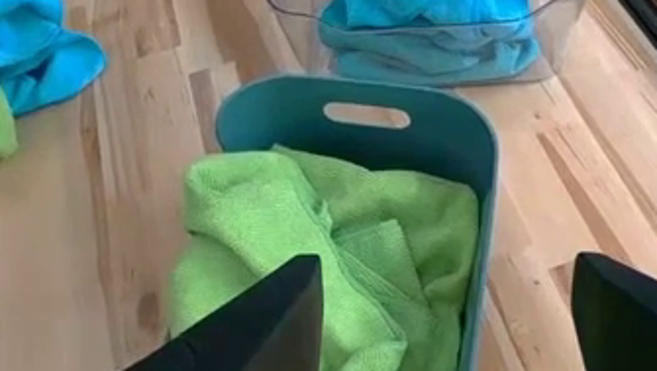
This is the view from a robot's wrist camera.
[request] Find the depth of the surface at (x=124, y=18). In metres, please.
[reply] Around 0.663 m.
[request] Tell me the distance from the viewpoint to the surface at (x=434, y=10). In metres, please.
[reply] Around 0.487 m.
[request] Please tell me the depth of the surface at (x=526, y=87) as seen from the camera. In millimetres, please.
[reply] Around 543 mm.
